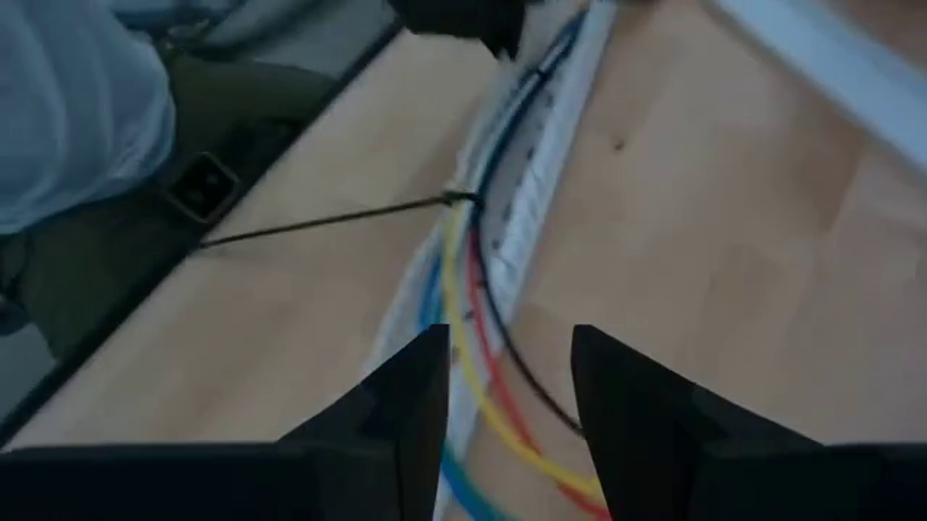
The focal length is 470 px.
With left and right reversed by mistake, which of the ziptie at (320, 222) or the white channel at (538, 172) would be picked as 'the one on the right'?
The ziptie.
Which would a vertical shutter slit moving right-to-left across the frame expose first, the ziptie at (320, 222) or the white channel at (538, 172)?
The white channel.
